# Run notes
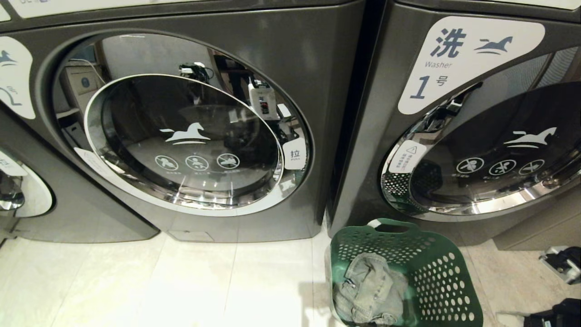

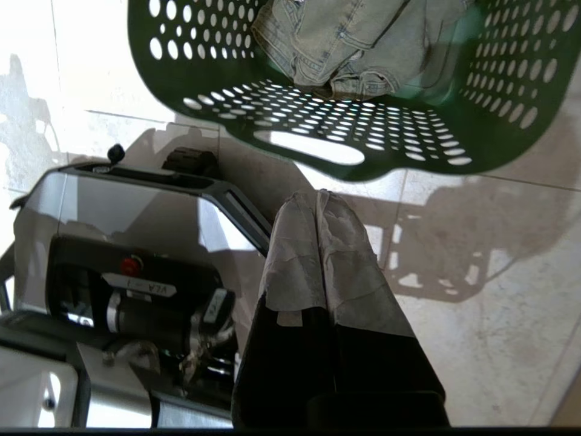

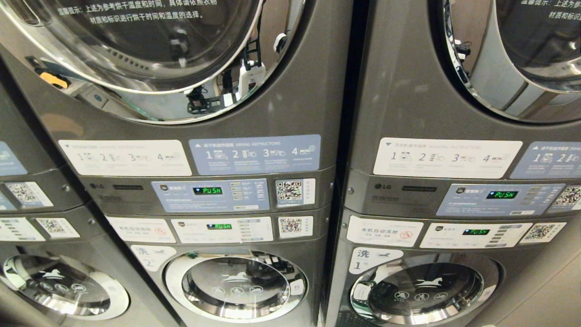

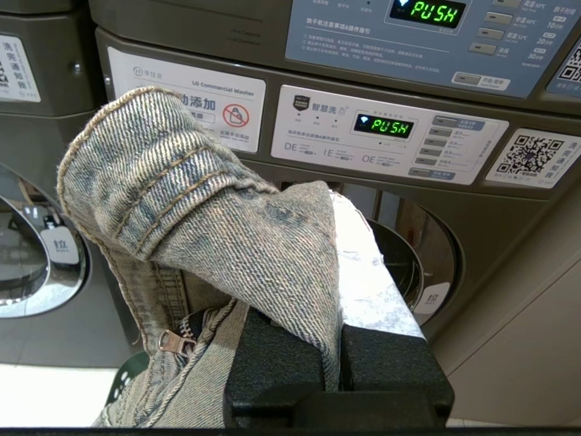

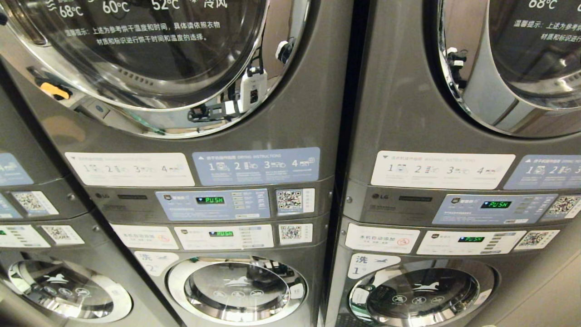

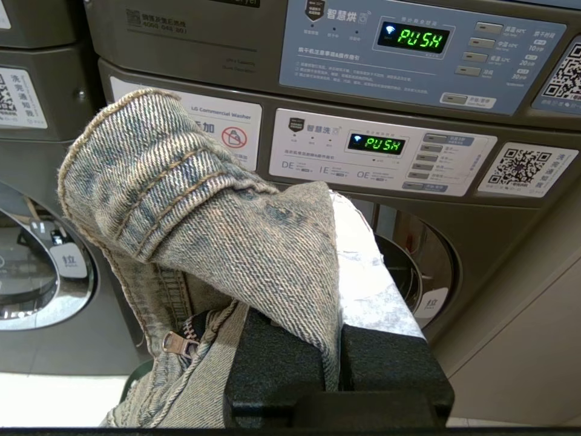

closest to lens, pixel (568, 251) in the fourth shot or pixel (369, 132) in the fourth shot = Pixel (369, 132) in the fourth shot.
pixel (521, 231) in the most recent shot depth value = 655 mm.
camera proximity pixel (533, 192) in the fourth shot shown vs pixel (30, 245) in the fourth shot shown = Pixel (533, 192) in the fourth shot shown.
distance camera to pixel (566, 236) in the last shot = 688 mm.
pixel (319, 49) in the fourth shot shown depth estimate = 426 mm.
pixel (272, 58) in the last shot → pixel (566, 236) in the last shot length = 589 mm.
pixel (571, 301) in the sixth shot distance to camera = 764 mm.
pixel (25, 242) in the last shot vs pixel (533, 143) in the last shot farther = Pixel (25, 242) in the last shot.
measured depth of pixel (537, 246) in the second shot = 654 mm.
